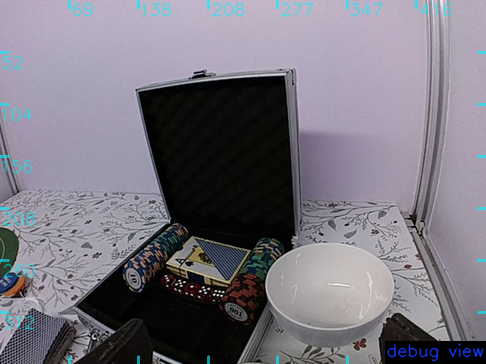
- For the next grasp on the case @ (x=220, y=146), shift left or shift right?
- Left
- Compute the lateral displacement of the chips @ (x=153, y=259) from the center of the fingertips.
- 13.5 centimeters left
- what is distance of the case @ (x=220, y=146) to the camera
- 32.4 centimeters
